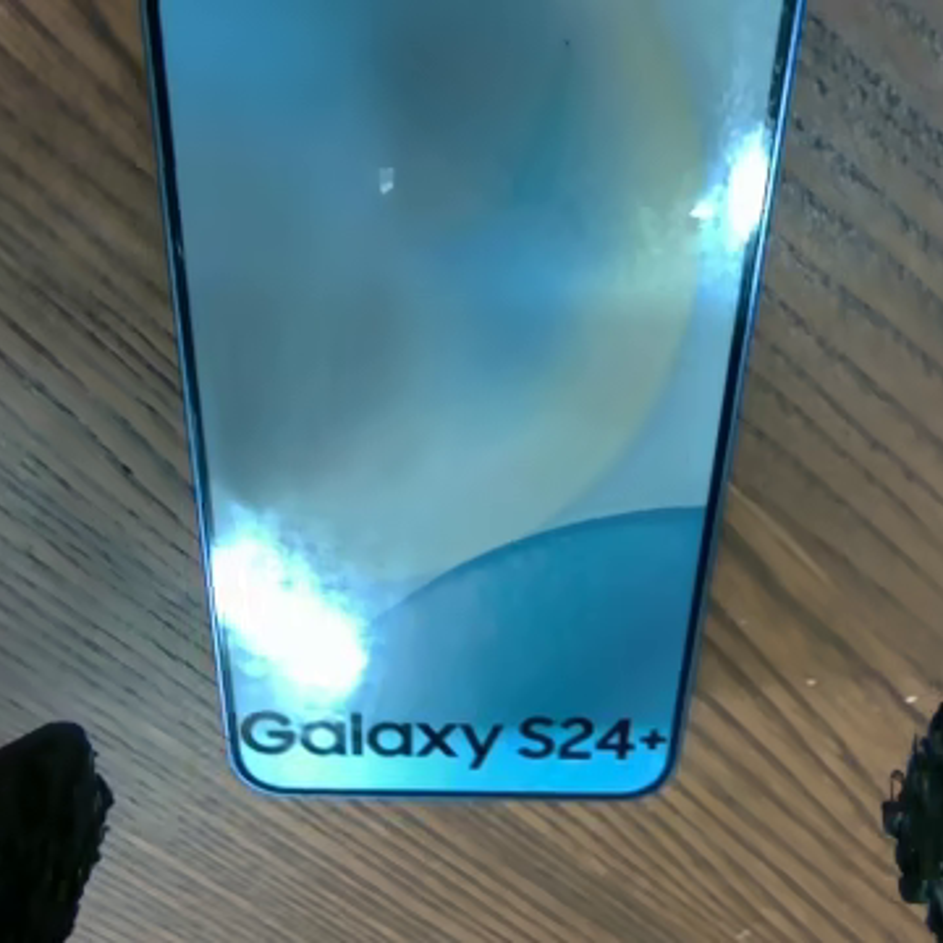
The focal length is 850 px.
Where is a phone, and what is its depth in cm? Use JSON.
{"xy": [470, 174], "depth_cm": 10.4}
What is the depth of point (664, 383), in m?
0.116
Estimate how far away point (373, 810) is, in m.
0.157
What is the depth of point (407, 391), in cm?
11.5
